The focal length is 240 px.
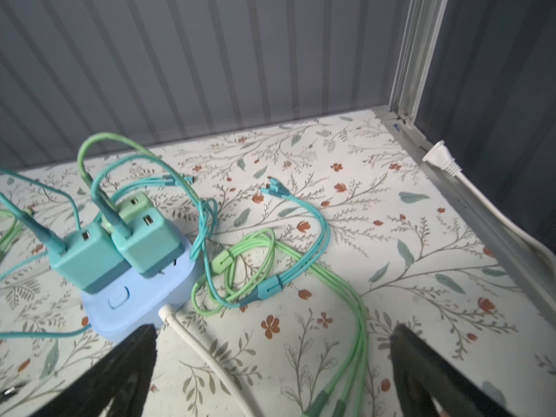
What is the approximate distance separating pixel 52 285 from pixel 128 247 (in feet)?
0.532

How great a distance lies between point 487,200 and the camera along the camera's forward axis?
295mm

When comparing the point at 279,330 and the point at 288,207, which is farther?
the point at 288,207

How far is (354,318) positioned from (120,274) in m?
0.211

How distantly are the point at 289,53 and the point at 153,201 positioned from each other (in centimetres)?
31.1

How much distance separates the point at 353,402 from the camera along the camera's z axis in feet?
0.540

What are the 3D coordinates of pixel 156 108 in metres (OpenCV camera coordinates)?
(-0.225, -0.173, 0.429)

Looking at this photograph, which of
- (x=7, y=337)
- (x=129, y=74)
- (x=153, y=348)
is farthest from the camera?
(x=129, y=74)

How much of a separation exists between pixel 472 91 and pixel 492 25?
66mm

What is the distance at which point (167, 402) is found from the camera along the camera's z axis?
179 millimetres

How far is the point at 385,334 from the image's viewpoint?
0.191 meters

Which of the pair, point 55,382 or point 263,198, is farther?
point 263,198

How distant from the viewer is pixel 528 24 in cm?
23.6

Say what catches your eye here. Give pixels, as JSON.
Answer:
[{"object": "white cord", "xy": [211, 358]}]

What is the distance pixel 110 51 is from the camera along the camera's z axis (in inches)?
14.28

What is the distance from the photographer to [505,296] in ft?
0.647

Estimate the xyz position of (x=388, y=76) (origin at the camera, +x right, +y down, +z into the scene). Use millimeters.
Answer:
(202, -227, 434)

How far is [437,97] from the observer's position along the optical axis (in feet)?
1.209
